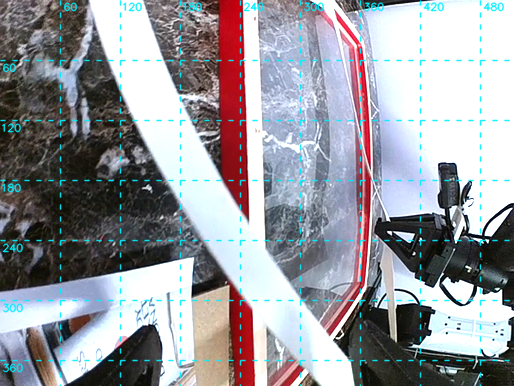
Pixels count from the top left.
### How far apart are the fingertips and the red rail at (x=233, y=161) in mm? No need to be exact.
around 100 mm

